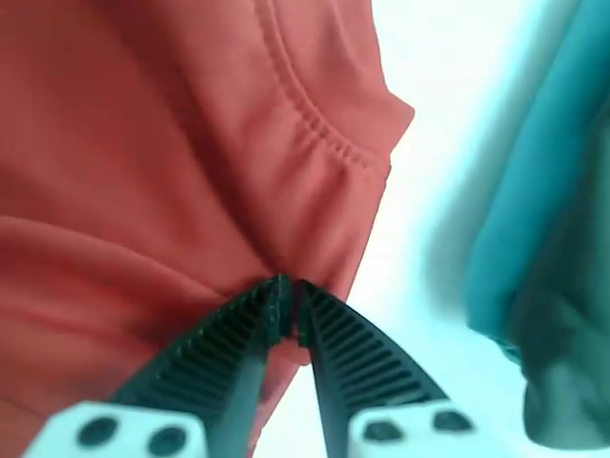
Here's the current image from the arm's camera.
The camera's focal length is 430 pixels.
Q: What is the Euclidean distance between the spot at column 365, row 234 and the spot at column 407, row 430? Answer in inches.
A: 2.6
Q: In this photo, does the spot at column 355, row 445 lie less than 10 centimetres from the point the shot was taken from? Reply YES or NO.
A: YES
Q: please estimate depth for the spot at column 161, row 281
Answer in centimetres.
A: 12.3
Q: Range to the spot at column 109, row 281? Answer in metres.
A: 0.121
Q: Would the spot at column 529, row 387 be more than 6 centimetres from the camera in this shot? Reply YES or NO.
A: YES
